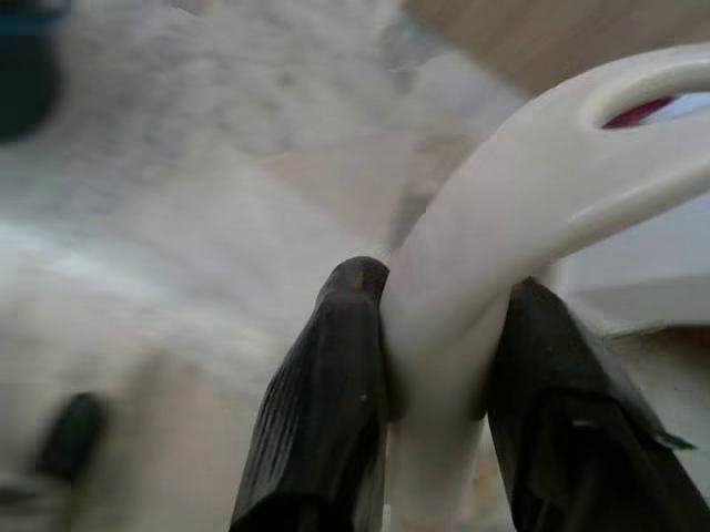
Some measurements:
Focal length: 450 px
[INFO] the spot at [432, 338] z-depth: 64 mm
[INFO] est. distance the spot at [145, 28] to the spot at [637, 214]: 925 mm
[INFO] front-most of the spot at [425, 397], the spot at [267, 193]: the spot at [425, 397]
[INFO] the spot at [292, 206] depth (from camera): 762 mm
